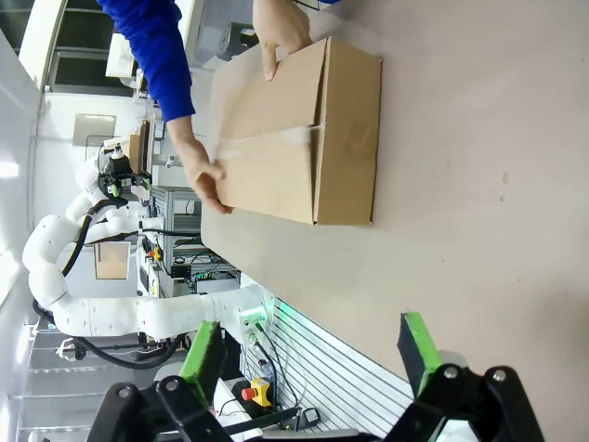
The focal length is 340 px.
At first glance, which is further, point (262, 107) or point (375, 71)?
point (262, 107)

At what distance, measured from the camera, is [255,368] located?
109.8cm

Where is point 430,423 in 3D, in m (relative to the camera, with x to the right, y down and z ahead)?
(0.035, 0.053, 0.072)

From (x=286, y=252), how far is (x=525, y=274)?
0.464m

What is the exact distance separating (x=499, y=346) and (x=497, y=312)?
0.131 ft

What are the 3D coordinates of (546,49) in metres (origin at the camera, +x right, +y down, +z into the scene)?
(0.264, -0.183, 0.250)

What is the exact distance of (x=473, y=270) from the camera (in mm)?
344

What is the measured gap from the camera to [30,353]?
12.097ft

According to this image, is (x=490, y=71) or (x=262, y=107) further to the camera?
(x=262, y=107)

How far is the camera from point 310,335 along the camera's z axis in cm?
83.2

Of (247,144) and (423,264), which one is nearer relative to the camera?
(423,264)

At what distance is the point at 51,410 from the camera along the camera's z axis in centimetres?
279.6

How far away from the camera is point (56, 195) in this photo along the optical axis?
16.718 ft

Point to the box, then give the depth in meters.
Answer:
(278, 138), 0.475 meters

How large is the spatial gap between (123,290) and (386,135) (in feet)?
18.396

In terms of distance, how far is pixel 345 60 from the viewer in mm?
410

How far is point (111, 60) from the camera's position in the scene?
4.054 m

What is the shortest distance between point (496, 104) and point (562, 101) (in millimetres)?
80
